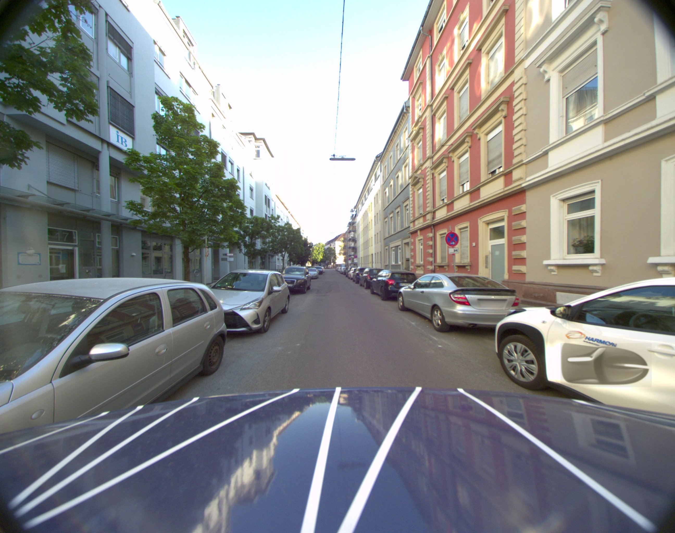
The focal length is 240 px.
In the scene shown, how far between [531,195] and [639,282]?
12.7ft

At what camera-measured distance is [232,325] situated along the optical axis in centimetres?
503

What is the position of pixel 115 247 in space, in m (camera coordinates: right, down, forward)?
(-10.45, -1.00, 11.09)

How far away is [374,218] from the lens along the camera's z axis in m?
35.8

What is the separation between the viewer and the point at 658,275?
4.85 meters

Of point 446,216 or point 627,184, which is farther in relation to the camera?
point 446,216

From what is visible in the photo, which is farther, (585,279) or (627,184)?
(585,279)

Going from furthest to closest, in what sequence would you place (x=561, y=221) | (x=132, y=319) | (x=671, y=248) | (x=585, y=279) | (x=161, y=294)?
1. (x=561, y=221)
2. (x=585, y=279)
3. (x=671, y=248)
4. (x=161, y=294)
5. (x=132, y=319)

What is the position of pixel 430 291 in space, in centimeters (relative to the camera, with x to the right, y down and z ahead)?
(245, 60, 635)

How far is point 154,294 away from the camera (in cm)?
304

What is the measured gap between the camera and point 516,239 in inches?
341

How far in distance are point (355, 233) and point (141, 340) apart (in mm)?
64403

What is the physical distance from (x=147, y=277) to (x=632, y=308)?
55.7 ft

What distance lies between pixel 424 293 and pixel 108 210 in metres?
13.0

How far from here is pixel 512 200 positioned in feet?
28.9

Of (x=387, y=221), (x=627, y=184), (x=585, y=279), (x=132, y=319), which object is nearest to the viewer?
(x=132, y=319)

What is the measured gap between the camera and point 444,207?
13.8m

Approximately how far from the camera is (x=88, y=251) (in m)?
11.8

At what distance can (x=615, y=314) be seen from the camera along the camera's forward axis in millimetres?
2135

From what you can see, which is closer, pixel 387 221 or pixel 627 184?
pixel 627 184

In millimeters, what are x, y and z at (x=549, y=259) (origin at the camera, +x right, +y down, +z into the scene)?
(6538, -299, 7364)

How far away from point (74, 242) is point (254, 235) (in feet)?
28.1

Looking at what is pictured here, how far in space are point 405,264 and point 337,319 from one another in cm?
1552
